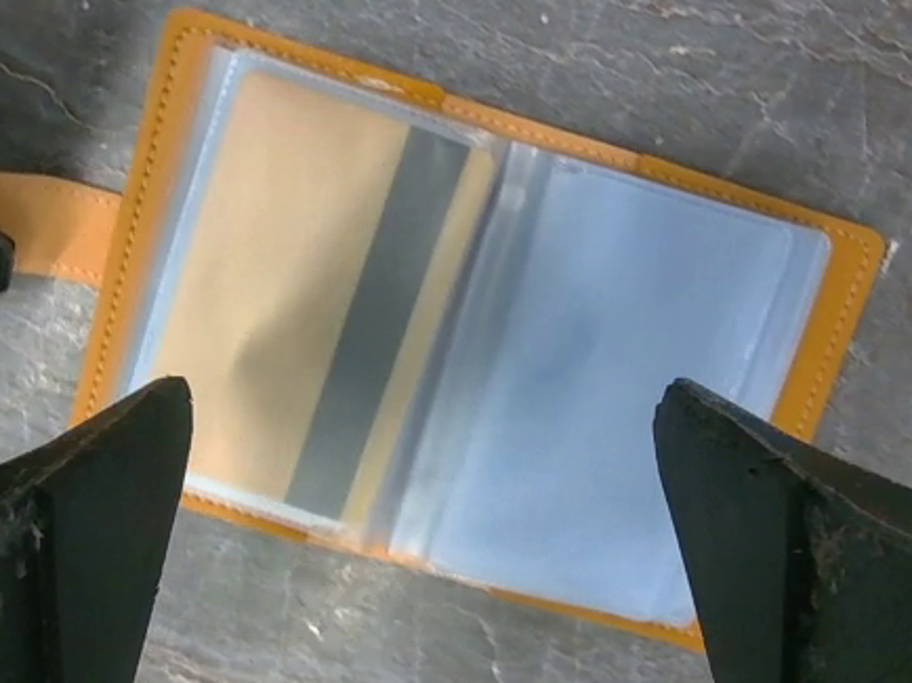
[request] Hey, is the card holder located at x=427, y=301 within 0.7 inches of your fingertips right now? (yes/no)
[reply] No.
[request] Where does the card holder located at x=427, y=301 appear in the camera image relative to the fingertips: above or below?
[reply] Above.
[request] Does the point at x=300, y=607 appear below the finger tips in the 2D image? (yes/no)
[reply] Yes.
